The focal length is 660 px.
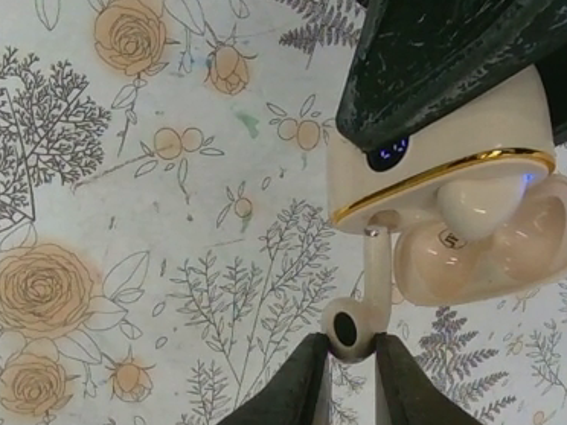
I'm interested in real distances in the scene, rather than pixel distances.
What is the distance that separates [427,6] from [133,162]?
0.181 meters

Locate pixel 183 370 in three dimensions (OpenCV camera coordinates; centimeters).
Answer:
(-4.4, 7.2, 30.1)

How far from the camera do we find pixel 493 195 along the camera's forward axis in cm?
11.7

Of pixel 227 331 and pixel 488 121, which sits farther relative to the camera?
pixel 227 331

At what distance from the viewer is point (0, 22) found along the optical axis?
25.0 centimetres

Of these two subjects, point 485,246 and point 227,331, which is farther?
point 227,331

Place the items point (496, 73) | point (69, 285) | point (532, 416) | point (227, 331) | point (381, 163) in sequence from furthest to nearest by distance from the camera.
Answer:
point (532, 416)
point (227, 331)
point (69, 285)
point (381, 163)
point (496, 73)

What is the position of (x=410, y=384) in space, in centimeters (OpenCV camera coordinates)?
(2.1, 2.8, 10.4)

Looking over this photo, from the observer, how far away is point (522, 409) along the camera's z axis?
0.375m

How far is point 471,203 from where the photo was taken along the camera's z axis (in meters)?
0.118

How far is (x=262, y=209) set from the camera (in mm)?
296

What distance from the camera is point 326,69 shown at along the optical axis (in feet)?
0.960

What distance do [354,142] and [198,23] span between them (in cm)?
16.0

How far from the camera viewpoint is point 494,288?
0.137 m

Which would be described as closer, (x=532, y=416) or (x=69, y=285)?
(x=69, y=285)

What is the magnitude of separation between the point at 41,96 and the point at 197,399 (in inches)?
5.74

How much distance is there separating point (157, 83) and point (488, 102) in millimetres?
181

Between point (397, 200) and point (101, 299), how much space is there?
18.6cm

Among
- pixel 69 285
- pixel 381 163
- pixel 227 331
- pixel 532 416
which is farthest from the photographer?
pixel 532 416

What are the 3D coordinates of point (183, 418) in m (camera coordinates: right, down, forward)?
(-0.046, 0.096, 0.305)

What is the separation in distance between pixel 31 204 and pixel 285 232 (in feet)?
0.345

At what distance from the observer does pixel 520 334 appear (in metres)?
0.363

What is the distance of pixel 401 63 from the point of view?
11.9 centimetres
